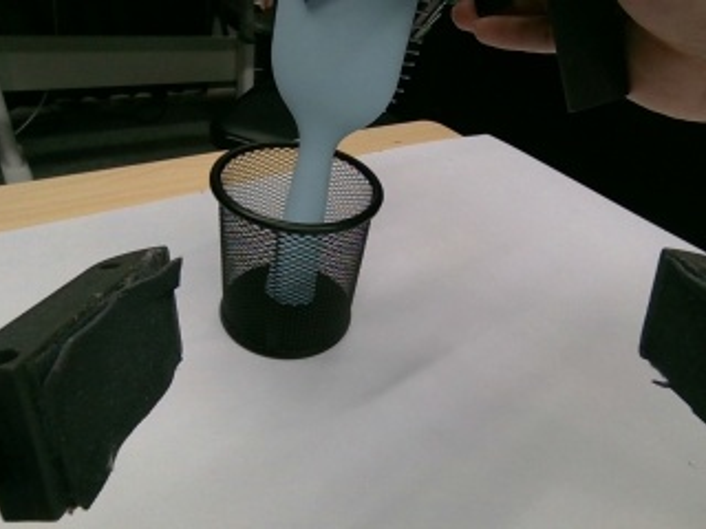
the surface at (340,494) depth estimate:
8.9 inches.
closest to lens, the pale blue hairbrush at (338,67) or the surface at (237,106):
The pale blue hairbrush at (338,67).
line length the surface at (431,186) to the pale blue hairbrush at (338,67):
10.8 inches.
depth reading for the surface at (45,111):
71.8 inches.
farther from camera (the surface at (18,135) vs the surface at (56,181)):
The surface at (18,135).
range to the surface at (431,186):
19.0 inches.
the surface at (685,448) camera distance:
10.8 inches.
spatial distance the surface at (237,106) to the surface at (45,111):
45.3 inches.
